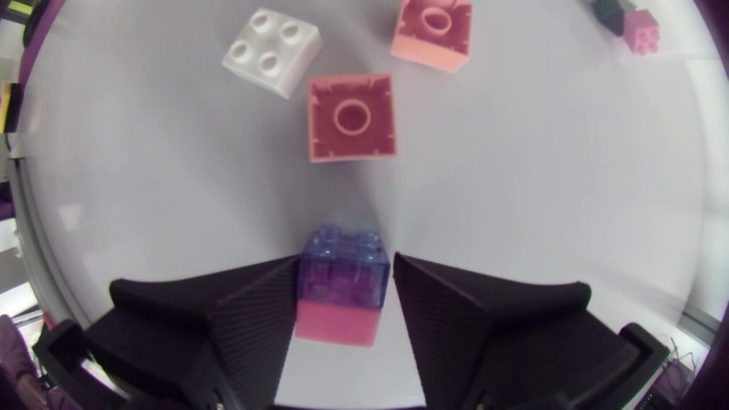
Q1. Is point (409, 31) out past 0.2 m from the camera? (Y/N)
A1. N

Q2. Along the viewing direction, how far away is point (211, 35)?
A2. 0.107 m

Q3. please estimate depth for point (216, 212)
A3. 0.116 m

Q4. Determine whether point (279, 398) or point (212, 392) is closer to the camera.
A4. point (212, 392)

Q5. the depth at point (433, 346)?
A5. 0.077 m

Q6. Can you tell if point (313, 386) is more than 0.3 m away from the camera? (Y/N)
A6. N

